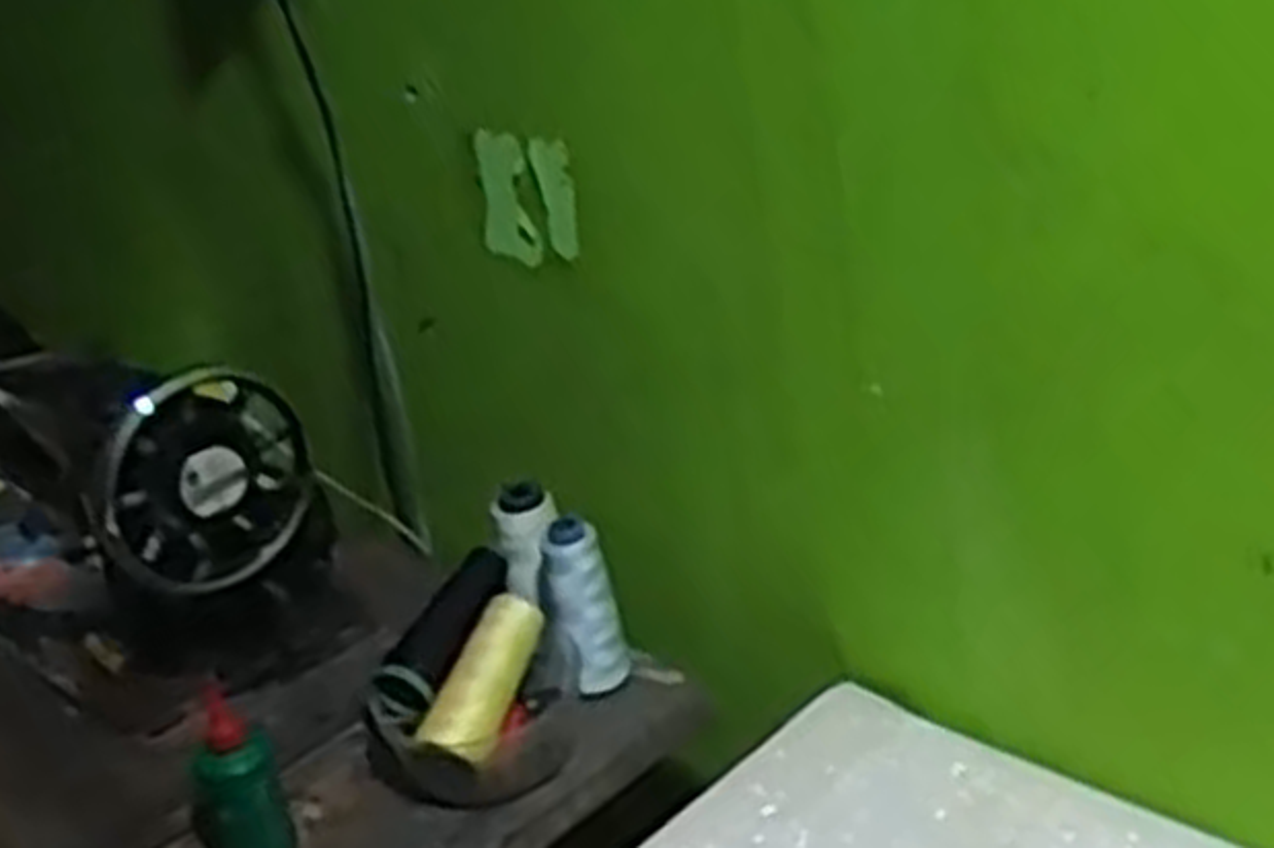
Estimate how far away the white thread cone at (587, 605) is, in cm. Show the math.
Edge pixels: (558, 518), (606, 695)
Actual size ~ 11.2 cm
Apparent size = sqrt((606 - 558)**2 + (695 - 518)**2) = 183 px
Focal length ~ 1630 px
Distance = focal length * actual size / apparent size = 1630 * 11.2 / 183 = 99.8 cm
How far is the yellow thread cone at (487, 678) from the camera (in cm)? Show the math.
Edge pixels: (524, 598), (446, 752)
Actual size ~ 10.2 cm
Apparent size = sqrt((524 - 446)**2 + (752 - 598)**2) = 173 px
Distance = focal length * actual size / apparent size = 1630 * 10.2 / 173 = 96.1 cm
